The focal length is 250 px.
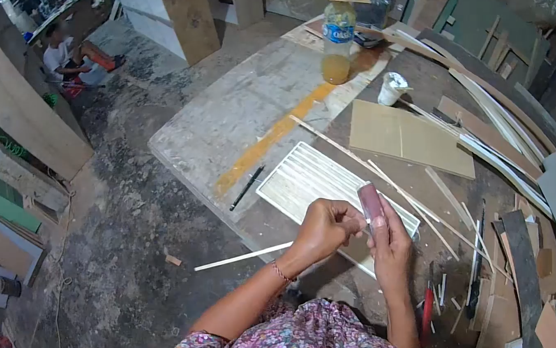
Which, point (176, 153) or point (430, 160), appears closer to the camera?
point (430, 160)

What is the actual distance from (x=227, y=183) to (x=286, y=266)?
38.4 cm

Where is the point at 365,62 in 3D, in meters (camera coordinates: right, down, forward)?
(0.327, -0.434, 0.860)

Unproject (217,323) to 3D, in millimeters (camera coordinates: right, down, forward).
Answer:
(-84, 202, 295)

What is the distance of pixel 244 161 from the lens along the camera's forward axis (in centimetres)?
67.6

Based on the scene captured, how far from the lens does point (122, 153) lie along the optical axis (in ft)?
6.204

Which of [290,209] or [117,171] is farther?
[117,171]

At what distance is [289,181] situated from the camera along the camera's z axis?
1.835 feet

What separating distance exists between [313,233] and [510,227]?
56.7 centimetres

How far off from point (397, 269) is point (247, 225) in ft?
1.099

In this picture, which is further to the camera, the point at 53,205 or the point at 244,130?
the point at 53,205

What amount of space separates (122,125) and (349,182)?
225.7 cm

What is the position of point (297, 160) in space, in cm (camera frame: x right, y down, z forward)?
(4.5, -3.2, 58.7)

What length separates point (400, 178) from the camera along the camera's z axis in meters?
0.559

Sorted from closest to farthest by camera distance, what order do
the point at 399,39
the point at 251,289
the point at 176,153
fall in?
the point at 251,289 < the point at 176,153 < the point at 399,39

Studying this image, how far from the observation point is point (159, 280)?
1350 mm

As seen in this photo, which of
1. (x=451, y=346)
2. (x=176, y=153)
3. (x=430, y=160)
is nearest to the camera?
(x=451, y=346)

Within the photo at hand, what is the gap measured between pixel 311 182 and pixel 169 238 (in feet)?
4.141

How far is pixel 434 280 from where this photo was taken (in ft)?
1.436

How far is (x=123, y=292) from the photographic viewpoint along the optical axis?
1.342m

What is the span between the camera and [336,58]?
720mm

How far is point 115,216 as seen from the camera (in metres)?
1.606

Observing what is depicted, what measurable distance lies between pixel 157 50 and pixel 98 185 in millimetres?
2060
